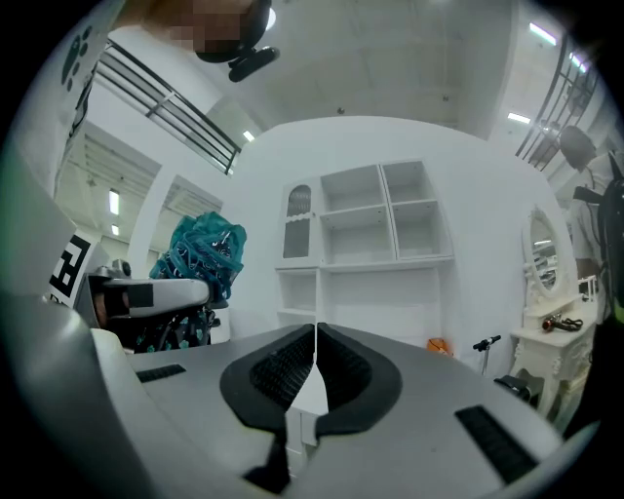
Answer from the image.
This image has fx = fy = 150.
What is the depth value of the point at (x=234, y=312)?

131.5 centimetres or so.

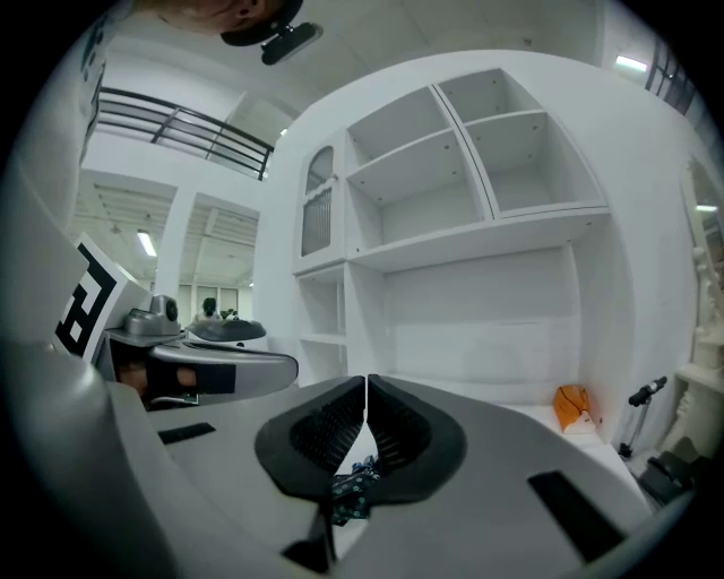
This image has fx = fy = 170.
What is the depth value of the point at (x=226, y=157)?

168.6 centimetres or so.

